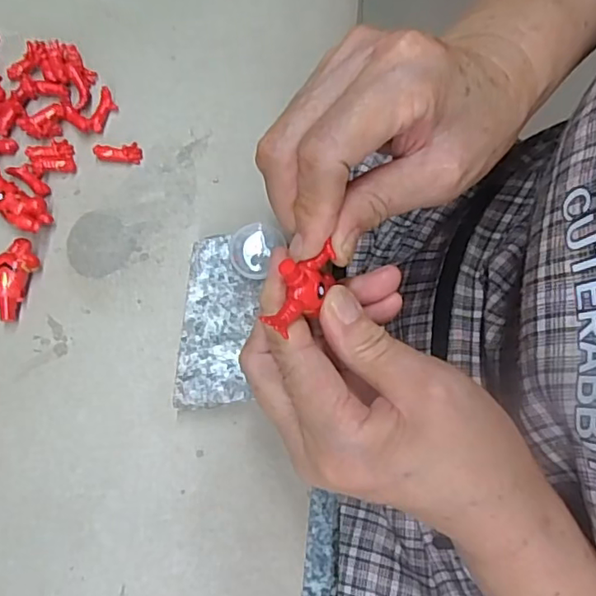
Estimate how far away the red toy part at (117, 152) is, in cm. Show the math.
Opposite edges: (92, 152), (142, 152)
Actual size ≈ 2.6 cm
Apparent size = 142 - 92 = 50 px
Focal length ≈ 560 px
Distance = focal length * actual size / apparent size = 560 * 2.6 / 50 = 29.1 cm
